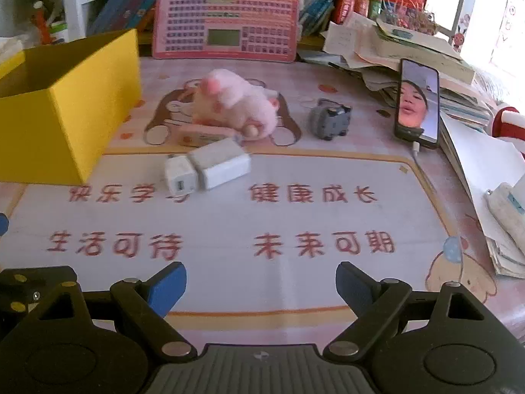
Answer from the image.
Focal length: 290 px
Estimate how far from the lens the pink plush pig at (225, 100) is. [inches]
Maybe 11.8 in.
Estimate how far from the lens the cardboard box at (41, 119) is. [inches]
Maybe 8.0 in.
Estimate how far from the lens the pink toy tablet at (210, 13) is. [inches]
Maybe 20.1 in.
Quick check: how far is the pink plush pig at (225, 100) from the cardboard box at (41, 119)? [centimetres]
Somewhere around 19.5 cm.
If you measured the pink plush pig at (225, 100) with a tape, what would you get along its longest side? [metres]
I make the pink plush pig at (225, 100) about 0.099 m.
